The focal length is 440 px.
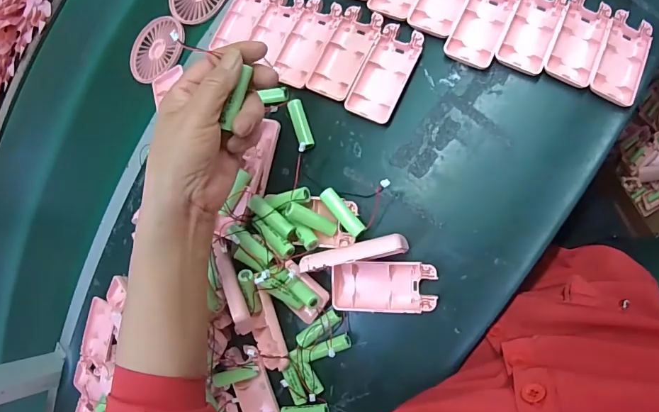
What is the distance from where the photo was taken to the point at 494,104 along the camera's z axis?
1.216 feet

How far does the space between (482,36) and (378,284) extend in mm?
250

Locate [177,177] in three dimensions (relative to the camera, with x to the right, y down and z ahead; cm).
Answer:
(-9.8, -1.8, 26.9)

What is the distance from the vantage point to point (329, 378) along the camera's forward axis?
0.404m

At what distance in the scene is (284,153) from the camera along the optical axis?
428 mm

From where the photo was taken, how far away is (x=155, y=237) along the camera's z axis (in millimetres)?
275

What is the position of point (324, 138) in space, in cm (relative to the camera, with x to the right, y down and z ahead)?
(-0.5, -6.4, 41.9)

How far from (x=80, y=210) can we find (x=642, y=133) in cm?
115.8

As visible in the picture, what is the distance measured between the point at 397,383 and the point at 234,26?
41.1cm

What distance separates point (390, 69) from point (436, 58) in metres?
0.045

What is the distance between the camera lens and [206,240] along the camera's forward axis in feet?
0.994

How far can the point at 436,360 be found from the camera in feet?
1.231

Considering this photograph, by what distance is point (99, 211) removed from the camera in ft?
1.753

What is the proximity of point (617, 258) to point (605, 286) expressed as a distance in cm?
6.7

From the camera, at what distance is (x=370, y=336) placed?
394 mm

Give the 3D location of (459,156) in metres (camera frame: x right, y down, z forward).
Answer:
(0.115, -0.045, 0.378)

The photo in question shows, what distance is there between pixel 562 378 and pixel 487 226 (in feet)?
0.547

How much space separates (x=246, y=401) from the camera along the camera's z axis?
1.396 ft
